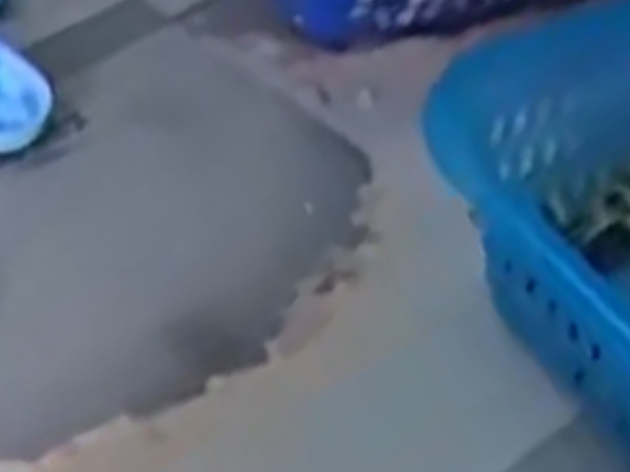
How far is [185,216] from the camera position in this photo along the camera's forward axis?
1.837ft

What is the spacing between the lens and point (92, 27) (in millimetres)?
620

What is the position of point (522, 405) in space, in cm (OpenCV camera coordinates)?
(5.5, 4.5, 50.7)

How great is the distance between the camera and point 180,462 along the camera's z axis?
1.595ft

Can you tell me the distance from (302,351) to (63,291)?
2.76 inches

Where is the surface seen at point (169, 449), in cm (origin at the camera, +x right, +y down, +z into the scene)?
(-3.8, 5.6, 48.8)

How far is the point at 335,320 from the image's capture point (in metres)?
0.529

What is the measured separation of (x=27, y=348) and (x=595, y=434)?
154mm

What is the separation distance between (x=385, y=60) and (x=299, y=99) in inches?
1.44

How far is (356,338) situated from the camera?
521mm

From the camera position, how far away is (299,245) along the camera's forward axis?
55.4 centimetres

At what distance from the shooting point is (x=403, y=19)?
63.0cm

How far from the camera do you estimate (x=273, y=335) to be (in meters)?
0.525

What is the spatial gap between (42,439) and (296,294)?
92mm

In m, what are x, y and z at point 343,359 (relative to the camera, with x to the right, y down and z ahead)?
(0.008, 0.034, 0.516)

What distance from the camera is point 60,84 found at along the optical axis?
59.9cm

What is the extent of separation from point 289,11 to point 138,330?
0.157 m
